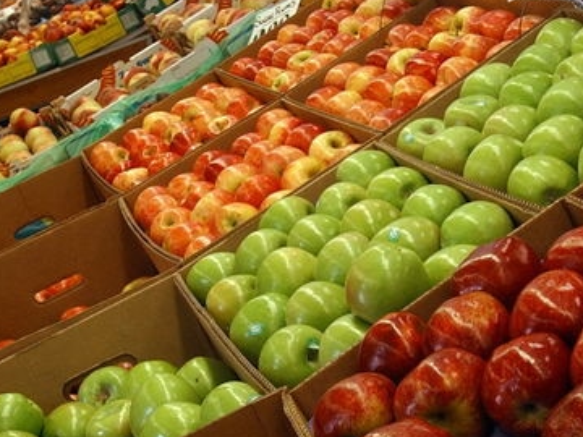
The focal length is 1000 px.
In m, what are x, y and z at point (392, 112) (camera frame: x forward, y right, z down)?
(2.79, 0.29, -0.30)

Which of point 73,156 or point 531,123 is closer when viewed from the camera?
point 531,123

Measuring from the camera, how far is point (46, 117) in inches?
181

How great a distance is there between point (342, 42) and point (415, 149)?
1209 mm

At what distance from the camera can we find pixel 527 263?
1.62m

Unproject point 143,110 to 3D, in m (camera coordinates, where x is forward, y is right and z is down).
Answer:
(3.70, -0.54, -0.40)

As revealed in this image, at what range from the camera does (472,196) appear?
2140mm

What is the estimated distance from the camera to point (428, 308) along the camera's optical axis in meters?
1.68

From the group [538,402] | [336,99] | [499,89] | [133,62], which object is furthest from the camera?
[133,62]

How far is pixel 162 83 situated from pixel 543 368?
9.68 feet

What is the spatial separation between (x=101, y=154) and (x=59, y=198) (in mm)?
233

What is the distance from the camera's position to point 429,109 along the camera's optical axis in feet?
8.54

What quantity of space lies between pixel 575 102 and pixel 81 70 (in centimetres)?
360

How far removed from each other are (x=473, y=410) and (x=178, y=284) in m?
1.03

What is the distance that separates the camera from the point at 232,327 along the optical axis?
2042 millimetres

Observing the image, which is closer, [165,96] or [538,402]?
[538,402]

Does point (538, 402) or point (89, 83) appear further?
point (89, 83)

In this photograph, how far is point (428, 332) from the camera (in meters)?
1.57

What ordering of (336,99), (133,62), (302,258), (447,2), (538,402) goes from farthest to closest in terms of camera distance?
(133,62) → (447,2) → (336,99) → (302,258) → (538,402)

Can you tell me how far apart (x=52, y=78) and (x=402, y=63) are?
8.95 feet

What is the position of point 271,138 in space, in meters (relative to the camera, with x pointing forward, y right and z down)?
(3.02, -0.06, -0.24)

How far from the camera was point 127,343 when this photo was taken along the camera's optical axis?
2.27m

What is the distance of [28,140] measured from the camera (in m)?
4.42
